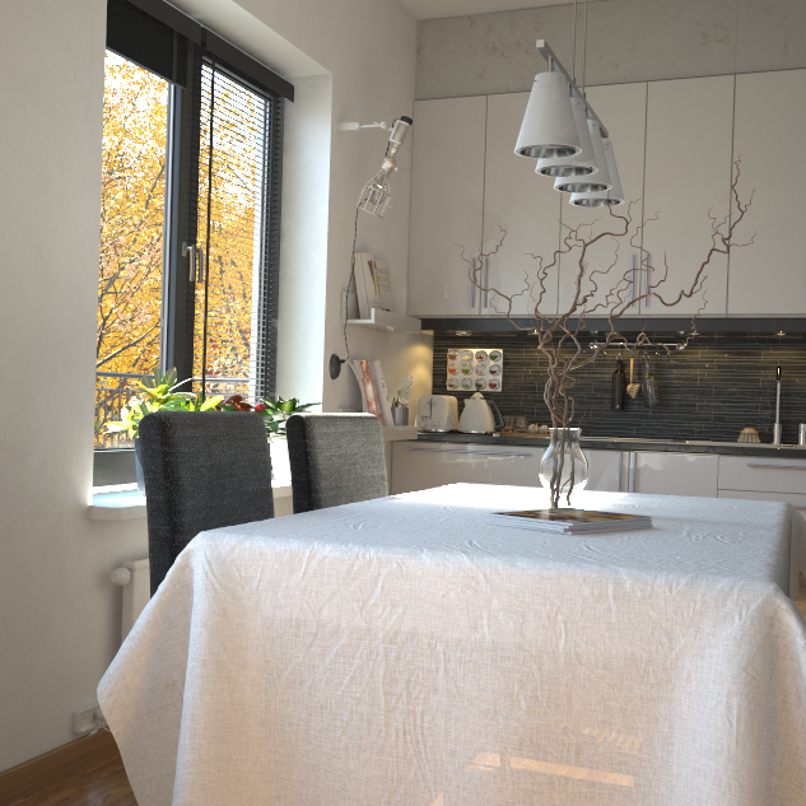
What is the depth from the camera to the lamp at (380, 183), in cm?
445.0
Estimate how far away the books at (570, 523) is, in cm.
221.5
